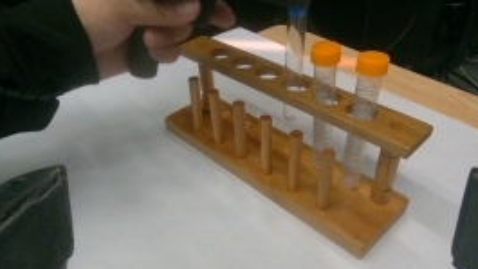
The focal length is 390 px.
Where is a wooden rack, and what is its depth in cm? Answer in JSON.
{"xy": [266, 154], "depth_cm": 32.8}
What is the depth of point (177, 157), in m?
0.39
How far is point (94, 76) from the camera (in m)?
0.30
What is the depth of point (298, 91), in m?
0.31
